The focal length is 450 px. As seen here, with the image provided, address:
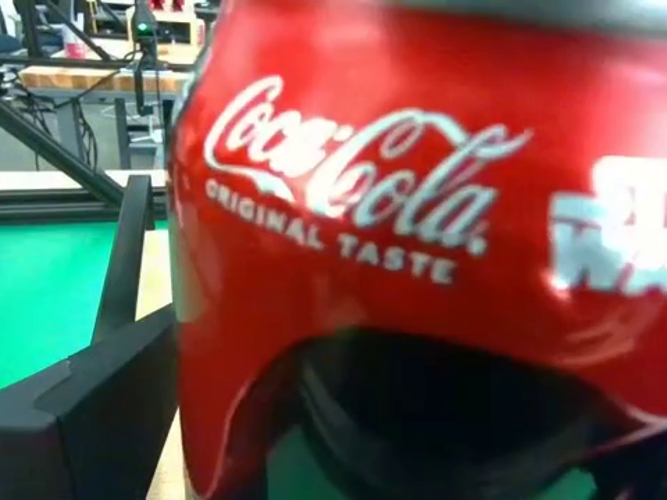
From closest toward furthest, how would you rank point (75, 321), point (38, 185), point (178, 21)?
1. point (75, 321)
2. point (38, 185)
3. point (178, 21)

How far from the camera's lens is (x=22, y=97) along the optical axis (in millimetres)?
1394

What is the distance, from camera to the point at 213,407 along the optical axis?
0.066 m

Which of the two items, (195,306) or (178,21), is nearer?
(195,306)

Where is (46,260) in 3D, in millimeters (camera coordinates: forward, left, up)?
(460, 304, -11)

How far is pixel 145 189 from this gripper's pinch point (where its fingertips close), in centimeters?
15.3

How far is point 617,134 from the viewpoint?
49 millimetres

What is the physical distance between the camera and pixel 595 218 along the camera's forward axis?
4.9 centimetres

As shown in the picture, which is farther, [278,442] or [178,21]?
[178,21]

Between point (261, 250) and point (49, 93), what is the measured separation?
161.9cm

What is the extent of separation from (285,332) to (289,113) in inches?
1.10

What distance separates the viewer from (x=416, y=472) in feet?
0.187

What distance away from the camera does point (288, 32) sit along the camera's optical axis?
60mm

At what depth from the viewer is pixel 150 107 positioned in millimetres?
1394

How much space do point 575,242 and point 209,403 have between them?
53mm

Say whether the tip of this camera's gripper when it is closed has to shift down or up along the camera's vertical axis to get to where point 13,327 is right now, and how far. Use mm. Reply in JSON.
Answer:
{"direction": "down", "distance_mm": 49}

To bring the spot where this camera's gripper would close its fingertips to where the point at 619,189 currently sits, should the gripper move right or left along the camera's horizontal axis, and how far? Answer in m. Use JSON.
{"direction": "right", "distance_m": 0.025}

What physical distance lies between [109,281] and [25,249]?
417mm

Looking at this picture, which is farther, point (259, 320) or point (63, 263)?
point (63, 263)

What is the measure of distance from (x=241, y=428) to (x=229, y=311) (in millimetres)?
18

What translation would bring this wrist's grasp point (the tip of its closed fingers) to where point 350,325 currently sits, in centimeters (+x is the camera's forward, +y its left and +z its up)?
(-5.5, 0.3, 0.8)

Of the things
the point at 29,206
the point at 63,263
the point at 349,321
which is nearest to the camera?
the point at 349,321

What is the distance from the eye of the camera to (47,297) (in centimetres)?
40.6

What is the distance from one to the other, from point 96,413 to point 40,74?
159.5 centimetres

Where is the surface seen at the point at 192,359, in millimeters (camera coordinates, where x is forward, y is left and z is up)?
(67, 21, -17)

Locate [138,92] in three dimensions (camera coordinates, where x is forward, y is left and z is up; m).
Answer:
(1.360, 0.607, 0.490)

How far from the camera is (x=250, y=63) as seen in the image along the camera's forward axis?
60 millimetres
